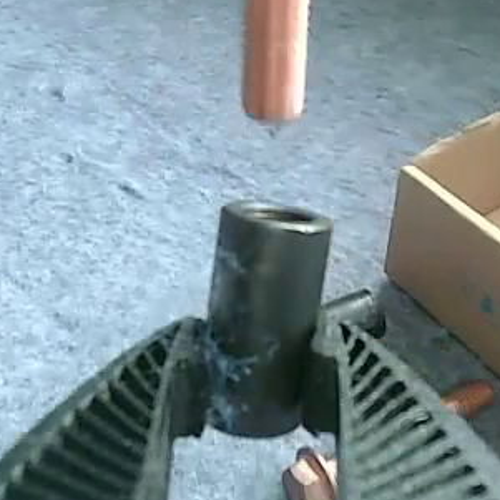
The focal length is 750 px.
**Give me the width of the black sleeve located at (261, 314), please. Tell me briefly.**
Close to 1.6 cm.

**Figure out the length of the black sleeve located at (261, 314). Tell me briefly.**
It's about 3.5 cm long.

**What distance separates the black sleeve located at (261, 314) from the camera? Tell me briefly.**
Maybe 10.9 cm.

